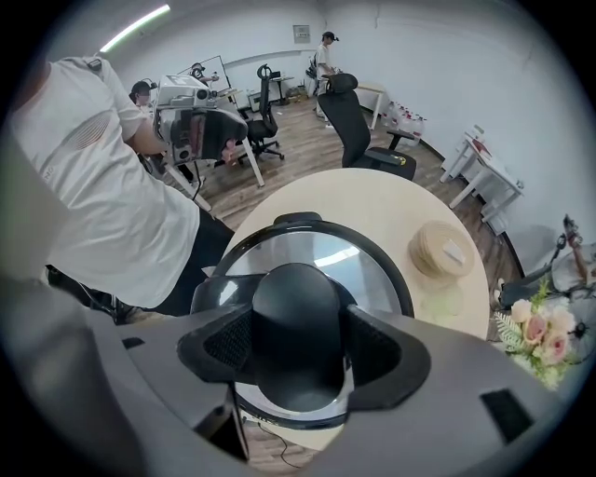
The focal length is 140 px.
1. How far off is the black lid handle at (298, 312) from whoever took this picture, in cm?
Roughly 9.5 centimeters
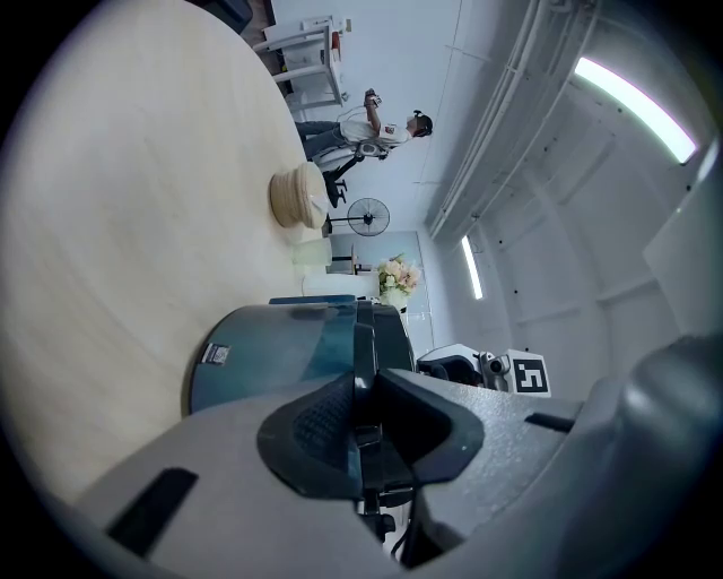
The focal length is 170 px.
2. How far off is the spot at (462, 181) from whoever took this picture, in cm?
Roughly 252.7 centimeters
